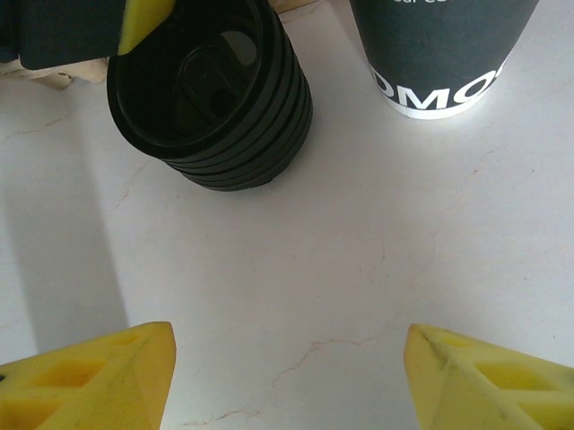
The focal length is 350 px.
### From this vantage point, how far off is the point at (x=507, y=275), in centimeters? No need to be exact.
16 cm

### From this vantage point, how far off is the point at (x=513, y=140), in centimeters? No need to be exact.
17 cm

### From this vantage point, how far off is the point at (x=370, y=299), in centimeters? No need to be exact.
17 cm

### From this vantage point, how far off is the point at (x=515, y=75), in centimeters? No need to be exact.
18 cm

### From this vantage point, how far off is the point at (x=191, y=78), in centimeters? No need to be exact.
18 cm

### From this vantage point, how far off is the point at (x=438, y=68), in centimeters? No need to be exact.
14 cm

